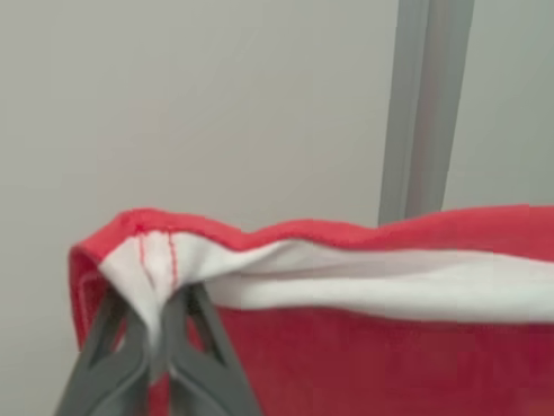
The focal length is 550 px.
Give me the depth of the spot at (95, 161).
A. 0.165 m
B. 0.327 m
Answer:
B. 0.327 m
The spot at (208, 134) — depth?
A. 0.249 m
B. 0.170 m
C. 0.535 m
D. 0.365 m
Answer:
D. 0.365 m
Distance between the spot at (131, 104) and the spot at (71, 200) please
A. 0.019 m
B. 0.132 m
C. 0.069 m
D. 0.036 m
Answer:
C. 0.069 m
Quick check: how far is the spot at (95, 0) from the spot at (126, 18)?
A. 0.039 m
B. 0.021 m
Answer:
B. 0.021 m
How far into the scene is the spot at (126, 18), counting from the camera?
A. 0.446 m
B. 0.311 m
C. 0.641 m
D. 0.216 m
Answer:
B. 0.311 m
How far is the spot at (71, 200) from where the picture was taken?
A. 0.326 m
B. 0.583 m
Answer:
A. 0.326 m
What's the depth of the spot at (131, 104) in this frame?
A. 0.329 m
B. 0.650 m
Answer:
A. 0.329 m
